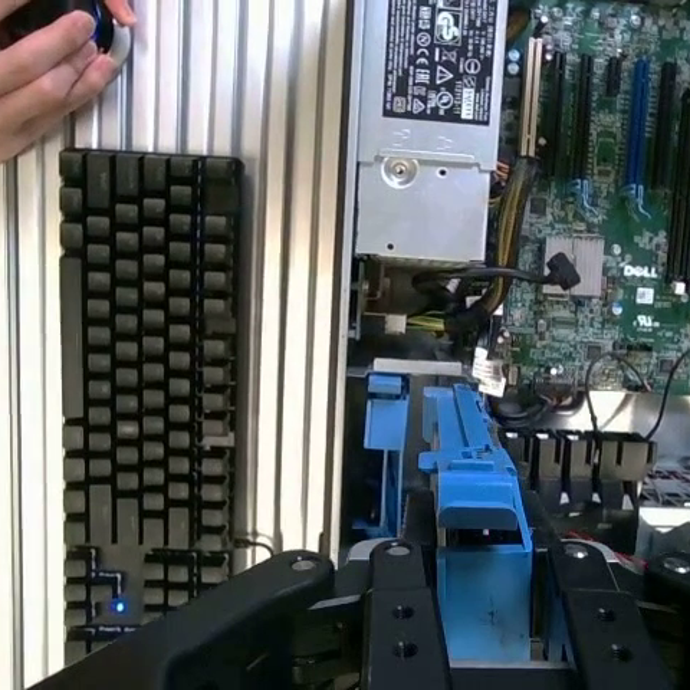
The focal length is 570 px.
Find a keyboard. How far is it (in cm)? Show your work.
Pixel: (150, 222)
Edge pixels: (63, 406), (235, 406)
Size in the image = 235 − 63 = 172 px
Physical size ≈ 12.1 cm
Depth = focal length × physical size / size in the image = 570 × 12.1 / 172 = 40.1 cm
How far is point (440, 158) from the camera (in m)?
0.266
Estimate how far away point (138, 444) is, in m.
0.412
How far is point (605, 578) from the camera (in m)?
0.099
